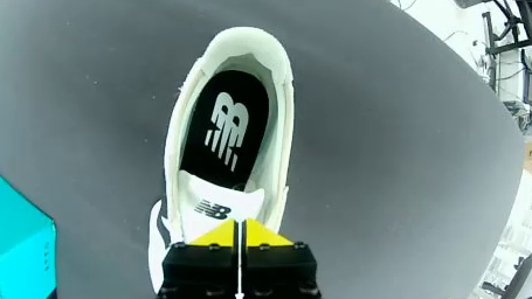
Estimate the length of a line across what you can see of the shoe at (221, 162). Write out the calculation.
True size ~ 7.4 cm
Edges: (165, 151), (285, 175)
Apparent size = sqrt((285 - 165)**2 + (175 - 151)**2) = 122 px
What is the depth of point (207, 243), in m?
0.086
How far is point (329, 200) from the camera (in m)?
0.241
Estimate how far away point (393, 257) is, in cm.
24.7
